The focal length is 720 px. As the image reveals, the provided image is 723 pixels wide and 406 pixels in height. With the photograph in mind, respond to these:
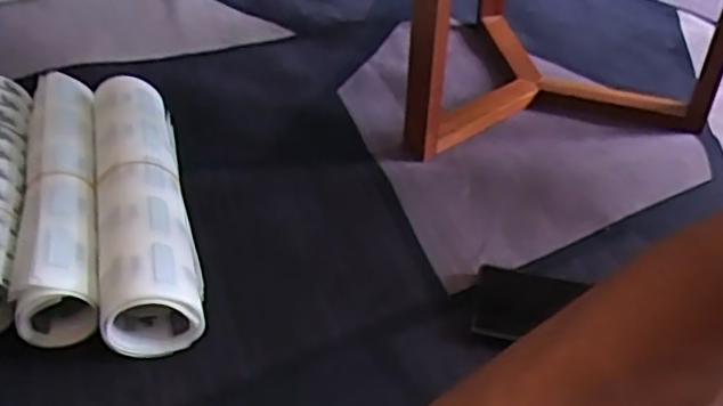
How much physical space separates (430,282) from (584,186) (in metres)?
0.200

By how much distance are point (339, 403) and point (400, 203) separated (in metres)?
0.257

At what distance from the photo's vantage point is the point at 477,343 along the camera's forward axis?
57.0 cm

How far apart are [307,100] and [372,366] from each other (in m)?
0.464

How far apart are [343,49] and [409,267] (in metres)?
0.480

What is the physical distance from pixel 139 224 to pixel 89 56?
55.2cm

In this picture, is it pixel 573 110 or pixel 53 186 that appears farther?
pixel 573 110

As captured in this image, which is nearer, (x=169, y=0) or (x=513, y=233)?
(x=513, y=233)

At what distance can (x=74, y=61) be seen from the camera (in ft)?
3.452

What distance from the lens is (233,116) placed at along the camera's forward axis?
87.8 cm

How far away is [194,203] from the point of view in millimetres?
702

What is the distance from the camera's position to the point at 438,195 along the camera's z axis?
0.722m

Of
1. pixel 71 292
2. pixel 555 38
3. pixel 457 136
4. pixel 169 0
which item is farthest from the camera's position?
pixel 169 0

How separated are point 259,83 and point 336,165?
0.746 feet

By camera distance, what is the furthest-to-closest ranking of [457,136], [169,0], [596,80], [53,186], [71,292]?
[169,0]
[596,80]
[457,136]
[53,186]
[71,292]

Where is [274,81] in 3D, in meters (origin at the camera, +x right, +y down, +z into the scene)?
(-0.116, -0.162, 0.960)

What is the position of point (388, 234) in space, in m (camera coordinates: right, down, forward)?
(0.025, 0.030, 0.683)

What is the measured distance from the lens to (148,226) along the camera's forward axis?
606 millimetres

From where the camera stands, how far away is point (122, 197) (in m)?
0.630

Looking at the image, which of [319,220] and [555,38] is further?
[555,38]

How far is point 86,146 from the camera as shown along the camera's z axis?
0.749 meters

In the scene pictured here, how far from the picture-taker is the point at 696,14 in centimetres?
107.5

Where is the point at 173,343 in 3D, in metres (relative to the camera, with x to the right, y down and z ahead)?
(-0.151, 0.114, 0.580)
